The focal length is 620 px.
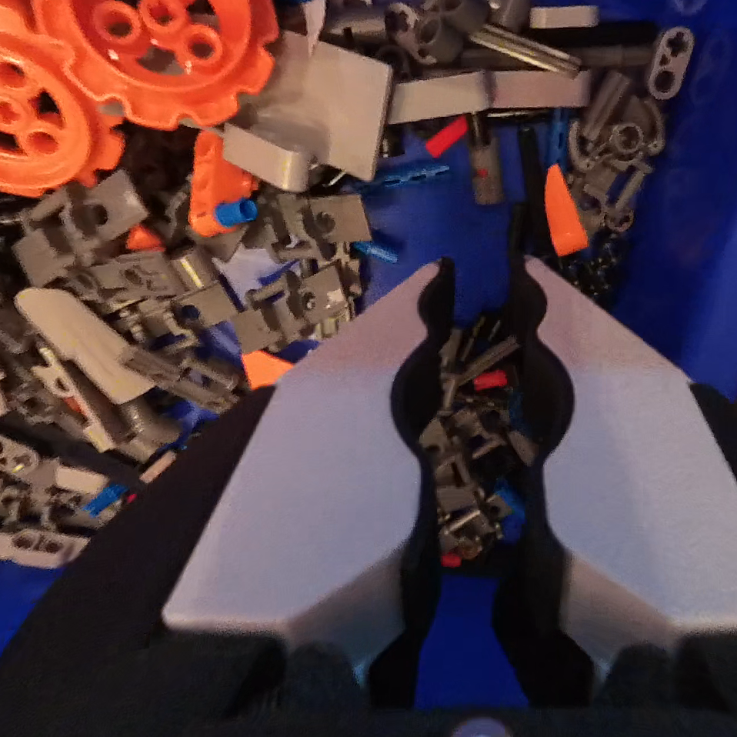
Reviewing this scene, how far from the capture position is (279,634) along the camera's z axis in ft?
0.220

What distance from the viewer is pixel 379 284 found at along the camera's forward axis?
0.171 metres

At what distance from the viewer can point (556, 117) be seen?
5.40 inches

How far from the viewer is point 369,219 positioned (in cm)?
14.8

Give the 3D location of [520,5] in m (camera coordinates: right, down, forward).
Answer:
(0.033, -0.077, 0.123)

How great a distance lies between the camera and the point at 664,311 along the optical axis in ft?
0.435

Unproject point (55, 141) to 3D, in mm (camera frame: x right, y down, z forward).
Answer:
(-64, -49, 145)

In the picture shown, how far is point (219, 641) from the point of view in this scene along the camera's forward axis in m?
0.068

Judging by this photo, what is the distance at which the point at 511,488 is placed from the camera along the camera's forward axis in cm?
19.7

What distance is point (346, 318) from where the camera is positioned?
17.1 cm

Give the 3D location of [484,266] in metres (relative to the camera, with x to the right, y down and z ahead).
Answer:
(0.033, -0.028, 0.166)

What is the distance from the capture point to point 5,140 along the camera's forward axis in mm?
146
